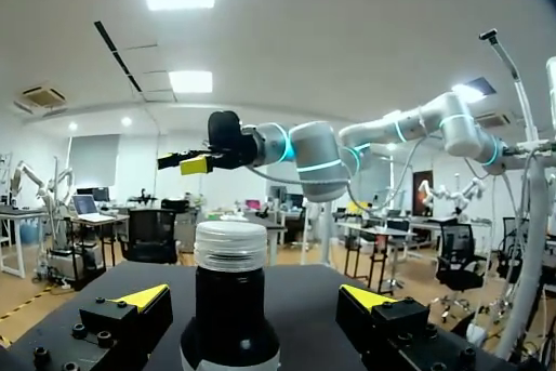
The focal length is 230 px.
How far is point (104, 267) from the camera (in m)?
2.45
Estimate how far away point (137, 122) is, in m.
3.36
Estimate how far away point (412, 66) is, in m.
1.56
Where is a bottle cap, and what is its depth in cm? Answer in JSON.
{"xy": [228, 247], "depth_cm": 10.1}
